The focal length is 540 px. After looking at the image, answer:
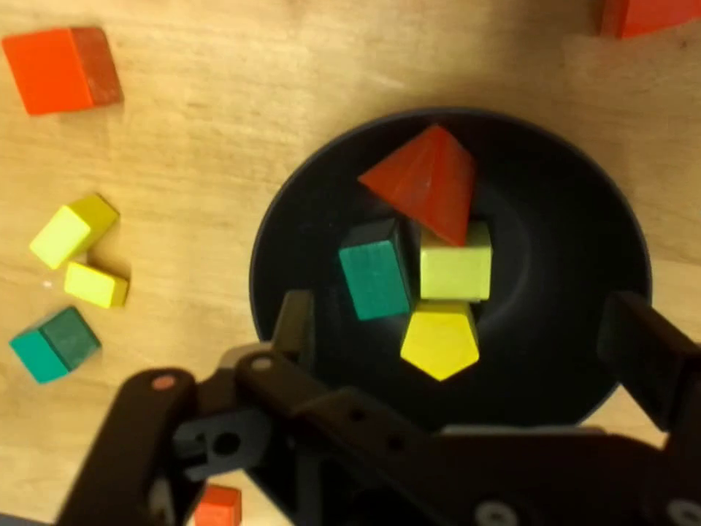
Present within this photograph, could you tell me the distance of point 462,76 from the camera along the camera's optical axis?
255 millimetres

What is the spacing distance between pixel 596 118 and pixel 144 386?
23.5 centimetres

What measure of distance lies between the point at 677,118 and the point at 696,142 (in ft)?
0.05

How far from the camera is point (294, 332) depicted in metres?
0.13

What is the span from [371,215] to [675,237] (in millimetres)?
155

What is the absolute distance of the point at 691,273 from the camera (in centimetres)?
27.3

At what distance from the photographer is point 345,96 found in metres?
0.27

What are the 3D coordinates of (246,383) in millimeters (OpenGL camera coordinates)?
(-21, -24, -108)

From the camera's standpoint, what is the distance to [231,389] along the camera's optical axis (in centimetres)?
11.3

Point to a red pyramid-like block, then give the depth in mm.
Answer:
[426, 183], 230 mm

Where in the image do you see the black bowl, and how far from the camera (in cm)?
(553, 256), 26.7 cm

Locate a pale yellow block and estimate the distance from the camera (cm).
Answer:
(456, 269), 25.6 cm

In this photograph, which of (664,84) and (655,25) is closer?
(655,25)

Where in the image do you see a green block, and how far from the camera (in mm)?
(374, 277), 257 mm

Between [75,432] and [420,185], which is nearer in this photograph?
[420,185]

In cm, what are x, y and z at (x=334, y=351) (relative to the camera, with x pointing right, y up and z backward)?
(-0.8, -4.7, -28.7)

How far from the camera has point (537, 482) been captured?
0.272 feet

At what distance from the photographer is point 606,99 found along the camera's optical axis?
0.817 ft

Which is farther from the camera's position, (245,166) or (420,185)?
(245,166)

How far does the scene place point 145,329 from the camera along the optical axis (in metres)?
0.34

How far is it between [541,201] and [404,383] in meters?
0.12

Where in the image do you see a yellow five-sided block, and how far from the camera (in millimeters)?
[442,340], 261 millimeters
